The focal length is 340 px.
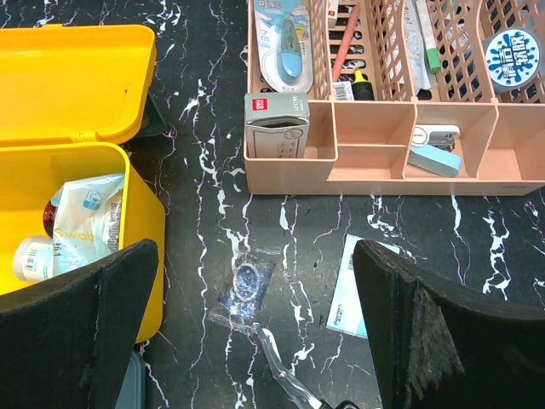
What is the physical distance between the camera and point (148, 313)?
0.29 metres

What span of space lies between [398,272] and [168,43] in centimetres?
45.5

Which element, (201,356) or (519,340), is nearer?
(519,340)

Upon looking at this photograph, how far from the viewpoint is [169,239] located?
1.192 feet

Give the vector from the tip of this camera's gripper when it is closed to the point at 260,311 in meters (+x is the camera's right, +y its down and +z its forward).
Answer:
(-0.005, 0.089, 0.192)

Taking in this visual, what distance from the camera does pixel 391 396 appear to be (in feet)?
0.35

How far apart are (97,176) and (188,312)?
158mm

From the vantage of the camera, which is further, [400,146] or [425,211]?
[425,211]

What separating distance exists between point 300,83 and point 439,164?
0.19 m

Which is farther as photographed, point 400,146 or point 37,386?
point 400,146

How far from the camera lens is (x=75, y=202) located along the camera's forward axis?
0.893ft

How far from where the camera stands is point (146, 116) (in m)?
0.36

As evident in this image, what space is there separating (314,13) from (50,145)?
0.34 m

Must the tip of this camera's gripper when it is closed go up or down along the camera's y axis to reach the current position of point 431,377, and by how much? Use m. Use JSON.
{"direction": "down", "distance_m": 0.025}

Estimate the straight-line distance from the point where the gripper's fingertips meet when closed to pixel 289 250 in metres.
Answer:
0.22

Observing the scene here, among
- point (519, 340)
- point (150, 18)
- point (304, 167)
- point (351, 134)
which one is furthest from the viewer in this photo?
point (150, 18)

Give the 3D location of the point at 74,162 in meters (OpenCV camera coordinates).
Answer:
(-0.164, -0.038, 0.275)

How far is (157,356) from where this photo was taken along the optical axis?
1.072 feet

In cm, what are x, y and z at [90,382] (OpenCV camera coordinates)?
(-5.0, 4.8, 9.1)

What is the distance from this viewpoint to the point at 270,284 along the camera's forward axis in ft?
1.15

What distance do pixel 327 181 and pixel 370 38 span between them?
0.23m

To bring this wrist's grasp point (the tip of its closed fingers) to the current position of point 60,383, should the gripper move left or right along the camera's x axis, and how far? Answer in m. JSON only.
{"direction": "left", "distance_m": 0.042}

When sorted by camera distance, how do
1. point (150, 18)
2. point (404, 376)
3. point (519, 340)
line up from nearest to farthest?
point (519, 340) → point (404, 376) → point (150, 18)

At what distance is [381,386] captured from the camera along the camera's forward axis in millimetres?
116

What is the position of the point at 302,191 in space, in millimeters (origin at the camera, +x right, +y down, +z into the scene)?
(33, -18, 372)

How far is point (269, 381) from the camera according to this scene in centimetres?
32.3

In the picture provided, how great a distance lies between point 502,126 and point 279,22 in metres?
0.29
